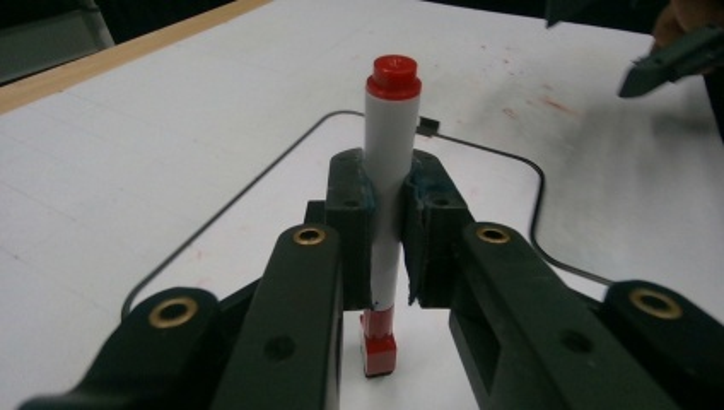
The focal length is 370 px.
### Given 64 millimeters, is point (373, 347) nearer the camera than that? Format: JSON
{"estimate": false}

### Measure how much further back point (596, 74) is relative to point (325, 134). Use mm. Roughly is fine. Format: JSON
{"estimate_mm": 91}

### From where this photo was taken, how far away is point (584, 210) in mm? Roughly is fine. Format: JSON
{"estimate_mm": 219}

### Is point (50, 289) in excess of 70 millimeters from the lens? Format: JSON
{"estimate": true}

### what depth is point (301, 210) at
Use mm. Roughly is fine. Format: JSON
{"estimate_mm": 209}

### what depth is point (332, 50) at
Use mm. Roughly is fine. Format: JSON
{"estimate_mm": 385}

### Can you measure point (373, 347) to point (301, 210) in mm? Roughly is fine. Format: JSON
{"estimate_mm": 103}

